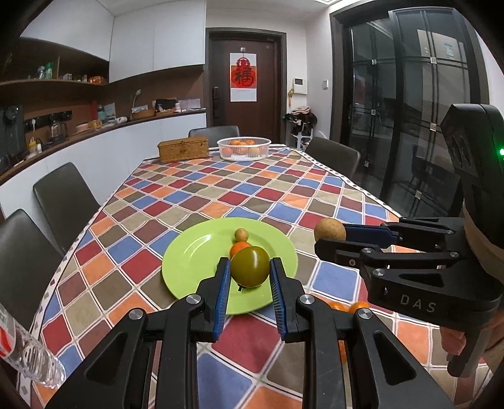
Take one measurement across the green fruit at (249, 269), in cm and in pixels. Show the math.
Actual size: about 2.7 cm
Endpoints: (249, 246), (249, 287)
Apparent size = 287 - 246 = 41 px
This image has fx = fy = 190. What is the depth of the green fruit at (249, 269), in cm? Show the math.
Depth = focal length * actual size / apparent size = 190 * 2.7 / 41 = 12.5 cm
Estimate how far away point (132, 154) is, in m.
1.684
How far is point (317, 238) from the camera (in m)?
0.153
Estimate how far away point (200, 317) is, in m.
0.071
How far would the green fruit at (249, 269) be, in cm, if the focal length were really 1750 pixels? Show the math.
Depth = focal length * actual size / apparent size = 1750 * 2.7 / 41 = 115.2 cm
